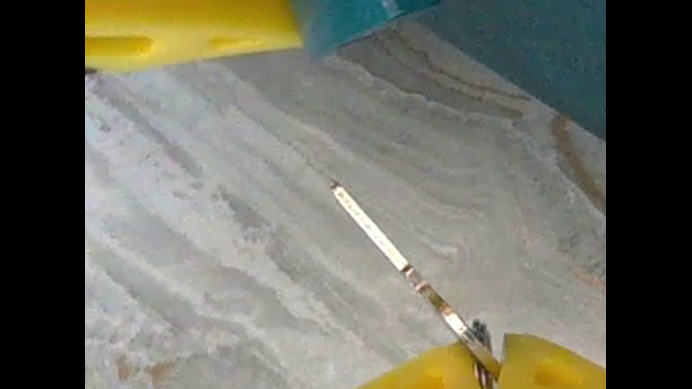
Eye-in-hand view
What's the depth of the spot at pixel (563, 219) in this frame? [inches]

About 5.3 inches.

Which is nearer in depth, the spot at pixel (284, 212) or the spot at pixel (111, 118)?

The spot at pixel (284, 212).

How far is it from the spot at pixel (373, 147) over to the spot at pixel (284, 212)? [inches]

About 0.8 inches.

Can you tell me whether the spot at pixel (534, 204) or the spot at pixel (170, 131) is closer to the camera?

The spot at pixel (534, 204).

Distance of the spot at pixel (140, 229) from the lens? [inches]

About 6.5 inches.

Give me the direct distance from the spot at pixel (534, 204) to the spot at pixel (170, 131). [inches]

About 3.2 inches.

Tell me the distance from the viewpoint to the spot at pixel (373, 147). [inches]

About 6.0 inches.

